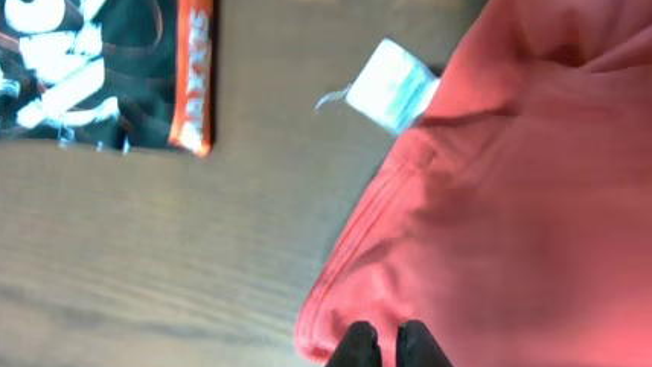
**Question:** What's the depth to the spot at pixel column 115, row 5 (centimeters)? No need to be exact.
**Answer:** Approximately 22 cm.

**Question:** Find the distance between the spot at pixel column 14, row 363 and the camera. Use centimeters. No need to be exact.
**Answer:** The camera is 35 cm from the spot at pixel column 14, row 363.

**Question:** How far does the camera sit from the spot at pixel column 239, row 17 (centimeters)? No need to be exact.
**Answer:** About 25 cm from the camera.

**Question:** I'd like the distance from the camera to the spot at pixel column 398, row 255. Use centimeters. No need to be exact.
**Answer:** It's about 23 cm away.

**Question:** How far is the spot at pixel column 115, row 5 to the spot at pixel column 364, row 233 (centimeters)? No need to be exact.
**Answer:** Roughly 15 cm.

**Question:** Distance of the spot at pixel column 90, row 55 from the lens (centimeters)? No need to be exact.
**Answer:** Its depth is about 23 cm.

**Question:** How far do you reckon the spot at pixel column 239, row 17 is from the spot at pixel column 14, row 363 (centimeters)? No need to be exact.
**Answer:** I'd say 28 cm.

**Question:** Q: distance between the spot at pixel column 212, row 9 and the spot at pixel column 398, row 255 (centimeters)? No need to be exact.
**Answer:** I get 15 cm.

